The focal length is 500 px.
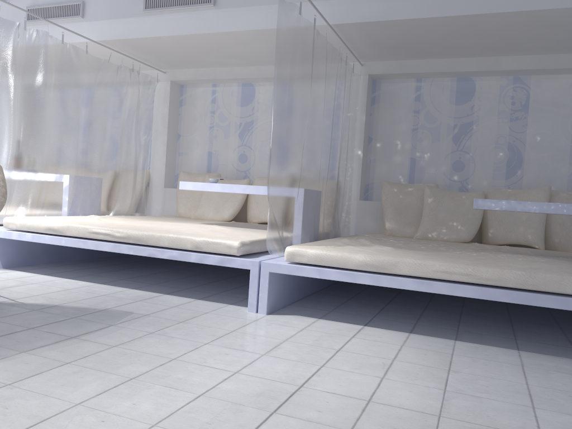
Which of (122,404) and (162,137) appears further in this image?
(162,137)

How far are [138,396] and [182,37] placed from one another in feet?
11.4

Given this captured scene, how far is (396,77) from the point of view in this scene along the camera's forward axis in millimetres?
4698

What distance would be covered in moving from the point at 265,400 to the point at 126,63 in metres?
4.62

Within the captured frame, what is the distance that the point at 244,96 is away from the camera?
5330 millimetres

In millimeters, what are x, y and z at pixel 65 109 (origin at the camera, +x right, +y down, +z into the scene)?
(-1884, -893, 4224)

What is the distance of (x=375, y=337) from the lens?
248cm

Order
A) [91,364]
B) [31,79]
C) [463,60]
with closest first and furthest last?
[91,364] < [31,79] < [463,60]

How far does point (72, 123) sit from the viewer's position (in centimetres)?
428

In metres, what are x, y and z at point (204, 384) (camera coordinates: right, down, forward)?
(-0.28, 0.59, 1.72)

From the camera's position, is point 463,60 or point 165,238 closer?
point 165,238

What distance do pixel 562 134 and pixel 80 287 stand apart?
399 centimetres

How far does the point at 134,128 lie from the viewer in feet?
16.4

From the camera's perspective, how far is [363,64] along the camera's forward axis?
4651 millimetres

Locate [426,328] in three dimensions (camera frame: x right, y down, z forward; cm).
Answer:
(78, 63, 274)

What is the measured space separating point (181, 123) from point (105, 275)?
2409 mm

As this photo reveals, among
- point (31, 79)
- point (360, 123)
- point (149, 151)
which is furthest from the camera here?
point (149, 151)

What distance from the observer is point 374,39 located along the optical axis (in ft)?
13.2

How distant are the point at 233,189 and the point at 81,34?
7.48ft

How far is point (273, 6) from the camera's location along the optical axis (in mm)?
3904

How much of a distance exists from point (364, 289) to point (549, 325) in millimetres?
1316

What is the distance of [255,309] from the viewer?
2834 mm

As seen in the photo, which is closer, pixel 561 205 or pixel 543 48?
pixel 561 205
